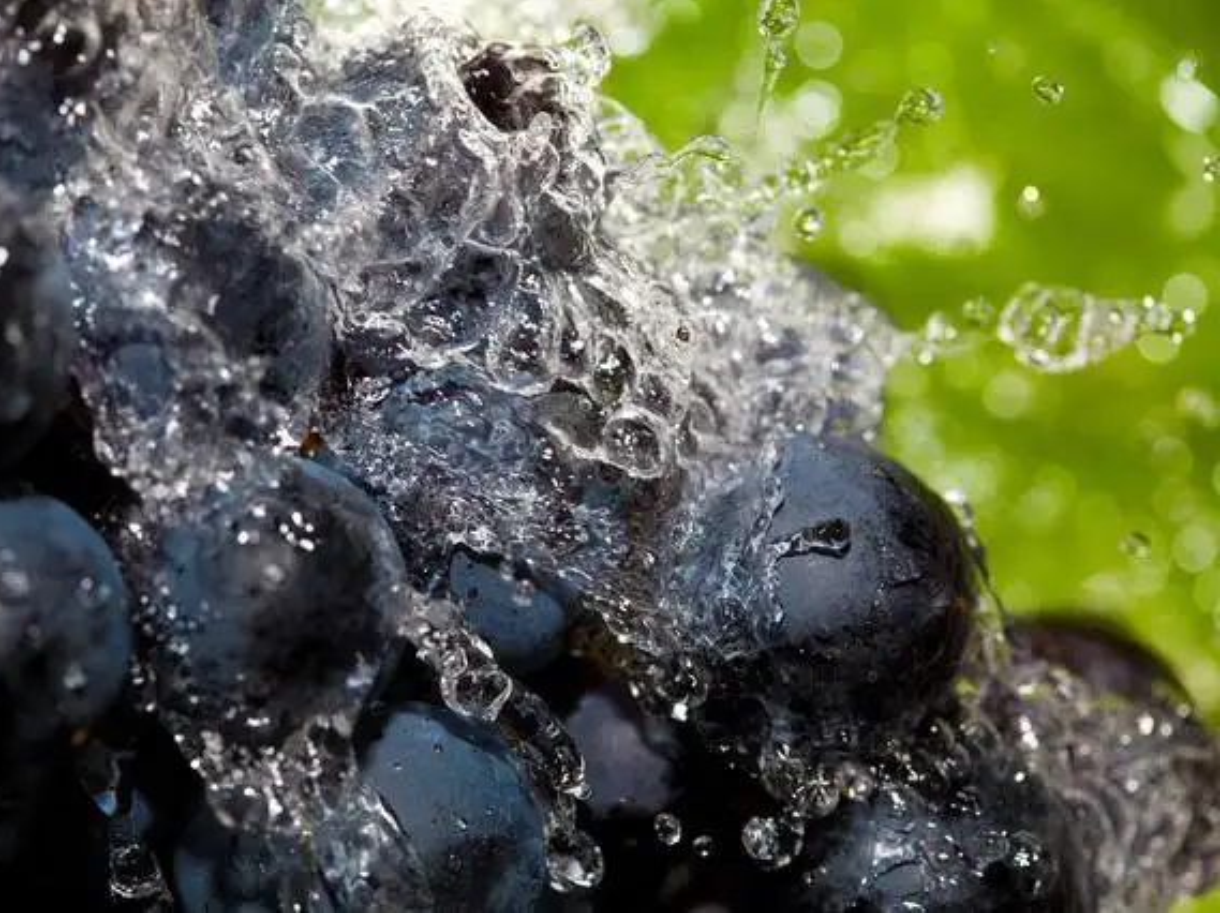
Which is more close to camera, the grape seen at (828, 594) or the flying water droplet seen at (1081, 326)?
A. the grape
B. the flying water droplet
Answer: A
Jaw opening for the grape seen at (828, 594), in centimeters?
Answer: 1.8 cm
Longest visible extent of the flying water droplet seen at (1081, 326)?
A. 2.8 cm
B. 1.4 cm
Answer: B
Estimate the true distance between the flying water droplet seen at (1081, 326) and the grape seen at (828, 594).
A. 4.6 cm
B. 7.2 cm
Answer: A
